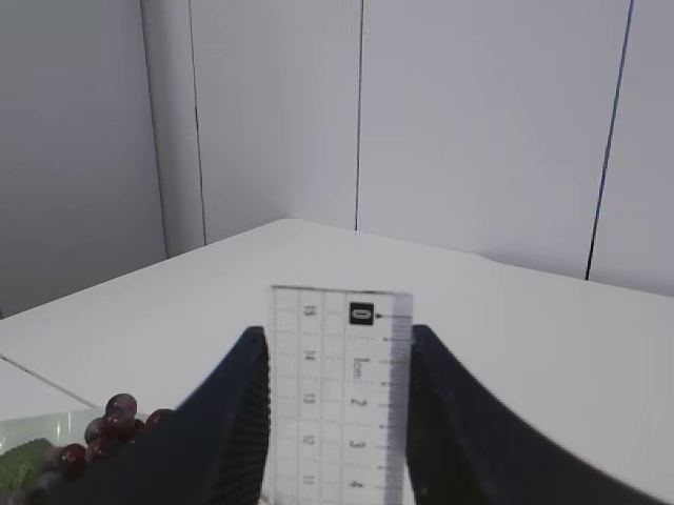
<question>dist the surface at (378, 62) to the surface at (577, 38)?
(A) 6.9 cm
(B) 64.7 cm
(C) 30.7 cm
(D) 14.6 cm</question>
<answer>(C)</answer>
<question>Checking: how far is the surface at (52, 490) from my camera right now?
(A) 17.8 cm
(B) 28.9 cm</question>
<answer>(B)</answer>
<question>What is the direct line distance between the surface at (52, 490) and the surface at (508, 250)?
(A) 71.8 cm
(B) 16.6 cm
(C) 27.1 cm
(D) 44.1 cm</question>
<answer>(A)</answer>
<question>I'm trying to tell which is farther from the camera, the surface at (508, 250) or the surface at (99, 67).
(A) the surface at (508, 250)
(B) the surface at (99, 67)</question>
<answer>(B)</answer>
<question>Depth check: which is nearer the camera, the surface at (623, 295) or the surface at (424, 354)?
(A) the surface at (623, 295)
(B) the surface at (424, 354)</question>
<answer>(B)</answer>
